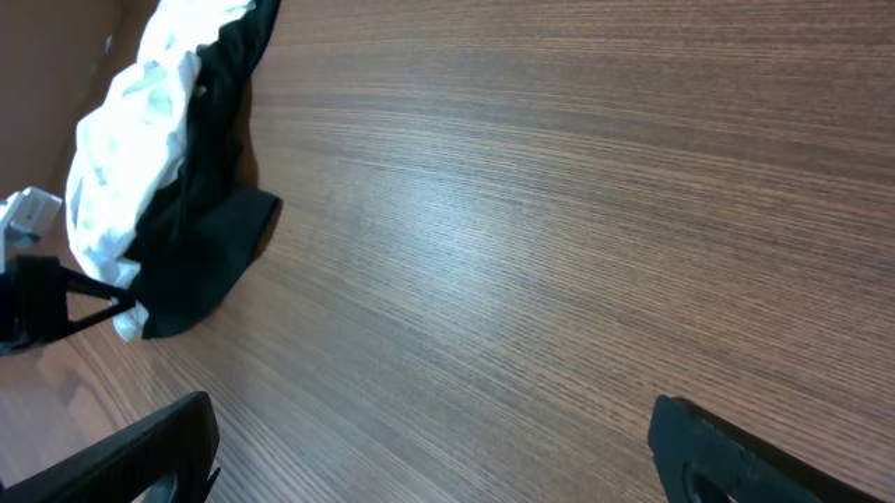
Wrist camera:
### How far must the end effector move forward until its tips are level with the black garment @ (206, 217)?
approx. 0.310m

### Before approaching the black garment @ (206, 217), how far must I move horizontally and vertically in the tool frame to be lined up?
left: 0.216m, down: 0.071m

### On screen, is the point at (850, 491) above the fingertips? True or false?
false

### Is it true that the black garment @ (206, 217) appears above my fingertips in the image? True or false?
true

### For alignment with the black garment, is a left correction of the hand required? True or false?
true

